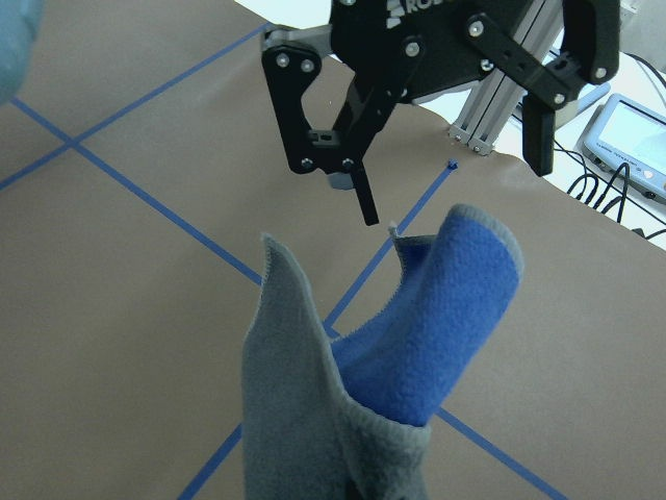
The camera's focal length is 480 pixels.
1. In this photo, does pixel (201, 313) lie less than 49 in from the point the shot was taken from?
yes
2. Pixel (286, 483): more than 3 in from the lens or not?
yes
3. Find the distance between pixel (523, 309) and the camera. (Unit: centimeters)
58 cm
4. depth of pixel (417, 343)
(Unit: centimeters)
16 cm
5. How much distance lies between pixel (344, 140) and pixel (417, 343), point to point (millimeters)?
107 mm
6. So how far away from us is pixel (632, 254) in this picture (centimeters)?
66 cm
